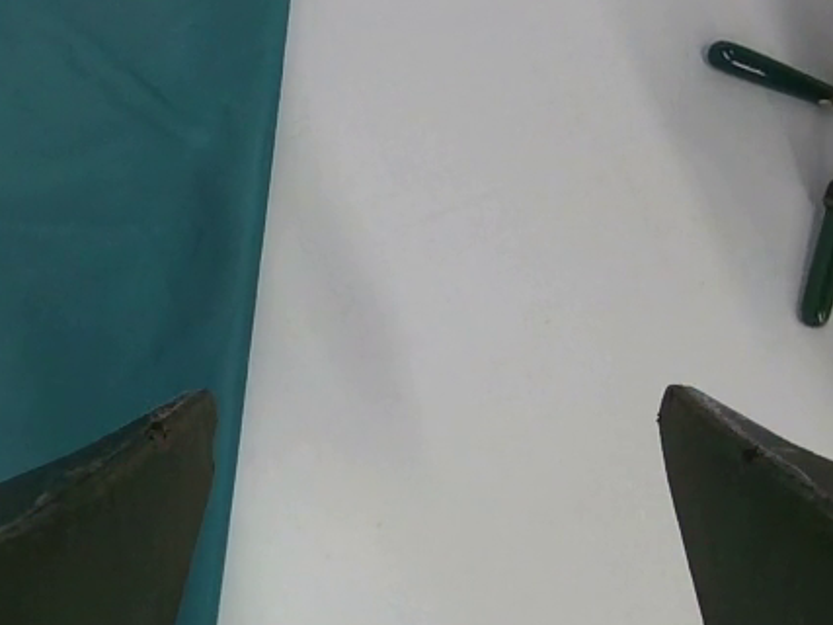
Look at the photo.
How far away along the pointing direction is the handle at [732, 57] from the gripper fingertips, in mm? The handle at [732, 57]: 299 mm.
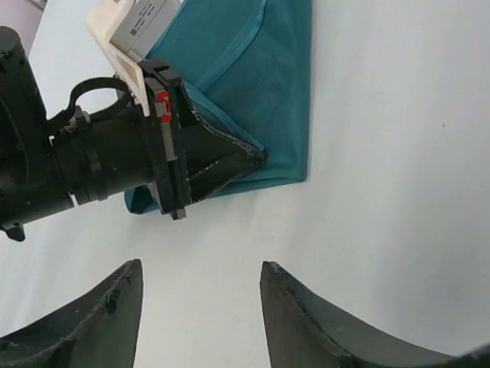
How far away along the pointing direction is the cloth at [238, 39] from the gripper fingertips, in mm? The cloth at [238, 39]: 335 mm.
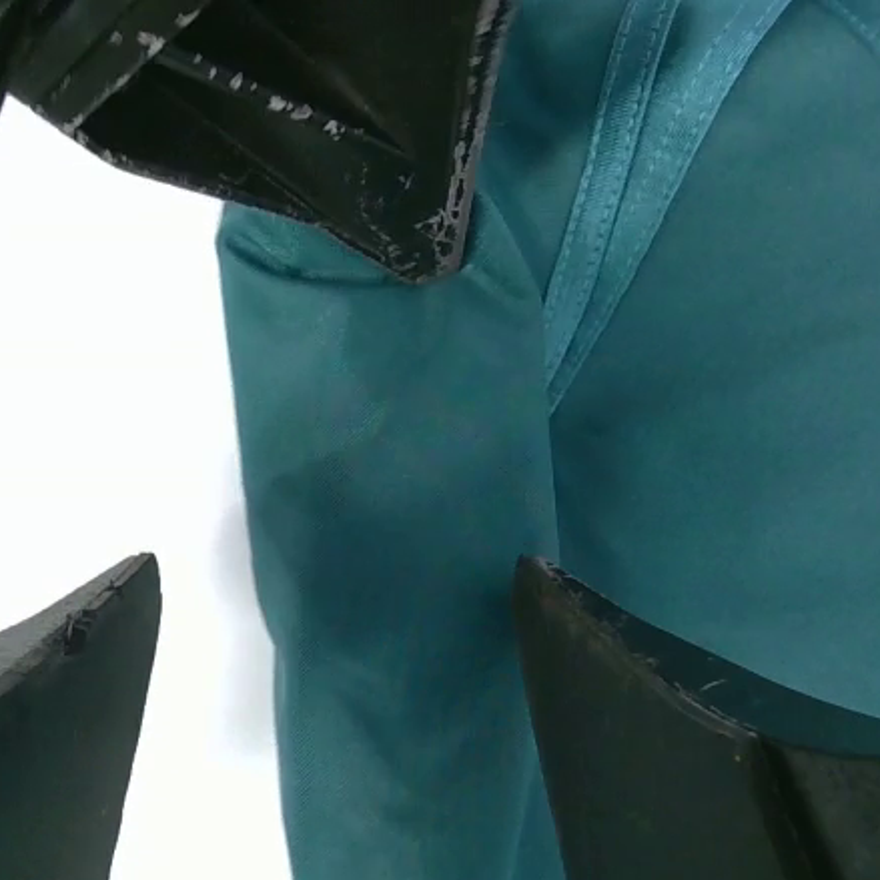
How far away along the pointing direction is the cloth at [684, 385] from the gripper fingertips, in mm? The cloth at [684, 385]: 44 mm.
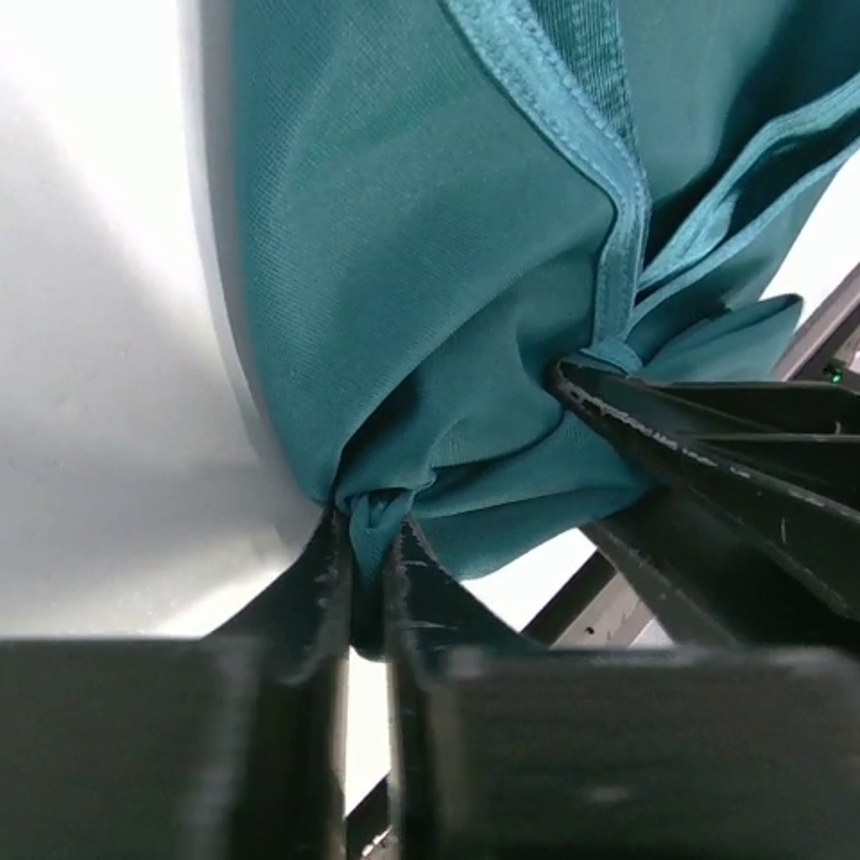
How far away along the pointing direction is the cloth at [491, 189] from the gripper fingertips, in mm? The cloth at [491, 189]: 28 mm.
